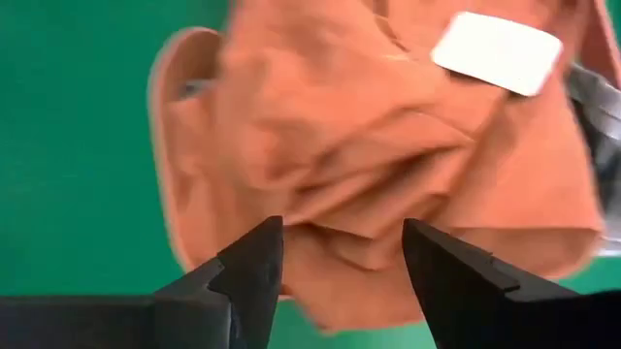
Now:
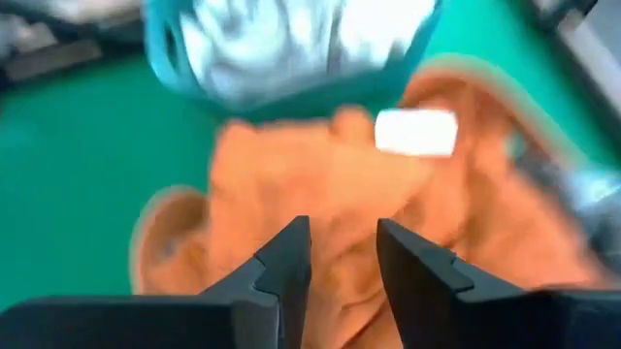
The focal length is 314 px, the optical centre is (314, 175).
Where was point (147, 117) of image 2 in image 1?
out of view
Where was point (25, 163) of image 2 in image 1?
[20, 25]
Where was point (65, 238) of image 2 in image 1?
[70, 110]
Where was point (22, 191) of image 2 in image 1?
[22, 56]
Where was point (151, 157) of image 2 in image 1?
[152, 38]
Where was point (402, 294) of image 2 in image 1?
on the gripper
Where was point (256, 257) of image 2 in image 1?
on the gripper
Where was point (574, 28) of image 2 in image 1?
out of view
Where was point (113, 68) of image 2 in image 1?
out of view
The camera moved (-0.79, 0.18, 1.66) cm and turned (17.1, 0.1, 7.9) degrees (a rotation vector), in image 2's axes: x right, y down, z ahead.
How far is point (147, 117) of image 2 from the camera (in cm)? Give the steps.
In image 1: out of view, so can't triangulate
Estimated depth ≈ 36.7 cm
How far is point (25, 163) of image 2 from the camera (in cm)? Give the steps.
In image 1: (20, 25)
Lens distortion: small
Corrected for the turn = (20, 25) rotated by (-17.1, -0.1, -7.9) degrees = (30, 166)
Parallax in x = 30 − 25 = 5 px, too small to triangulate
Estimated depth ≈ 37.2 cm
